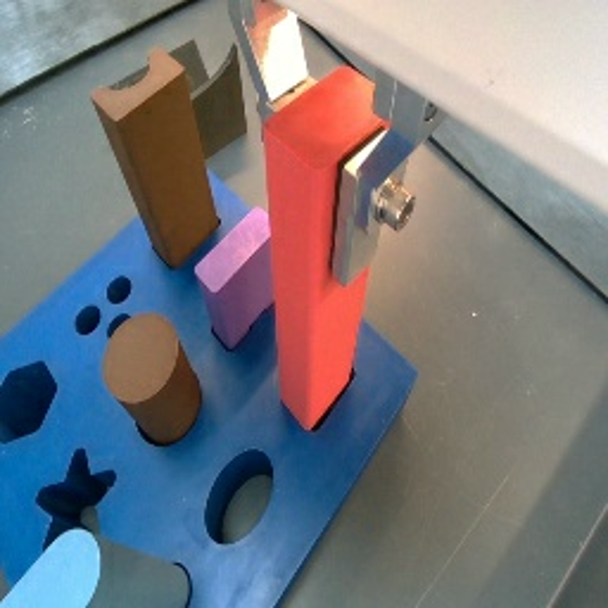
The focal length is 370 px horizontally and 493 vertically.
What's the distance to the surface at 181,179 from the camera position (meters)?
approximately 0.250 meters

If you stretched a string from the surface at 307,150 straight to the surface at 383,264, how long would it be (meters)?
approximately 0.231 meters

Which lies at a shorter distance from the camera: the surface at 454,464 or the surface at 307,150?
the surface at 307,150

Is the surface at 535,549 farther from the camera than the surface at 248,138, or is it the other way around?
the surface at 248,138

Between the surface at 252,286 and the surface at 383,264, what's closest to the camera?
the surface at 252,286

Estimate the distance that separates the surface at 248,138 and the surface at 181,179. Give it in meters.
approximately 0.184 meters

